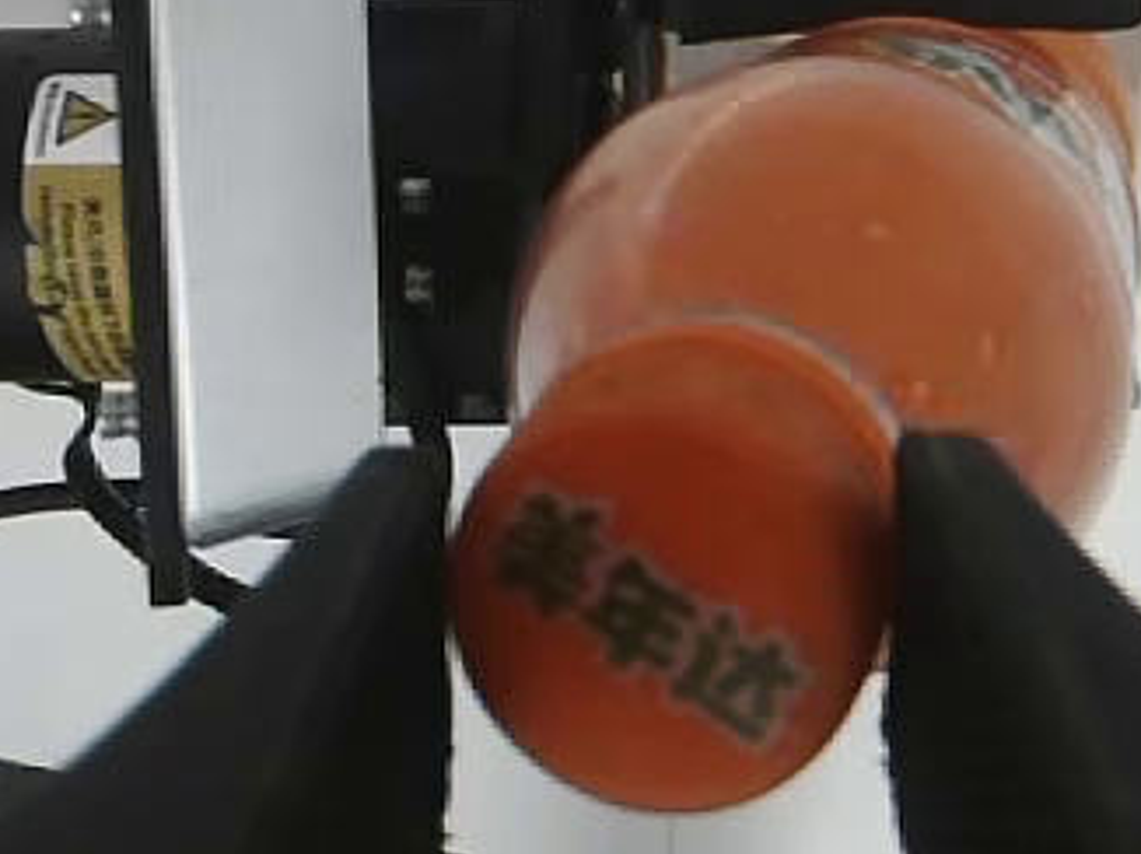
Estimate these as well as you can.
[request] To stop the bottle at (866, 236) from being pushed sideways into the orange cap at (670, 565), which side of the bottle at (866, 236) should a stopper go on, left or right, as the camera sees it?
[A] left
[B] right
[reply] [A]
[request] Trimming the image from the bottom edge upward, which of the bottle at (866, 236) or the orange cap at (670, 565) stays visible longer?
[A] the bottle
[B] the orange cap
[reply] [A]
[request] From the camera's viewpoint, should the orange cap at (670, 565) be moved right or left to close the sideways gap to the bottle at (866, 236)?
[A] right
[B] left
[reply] [A]
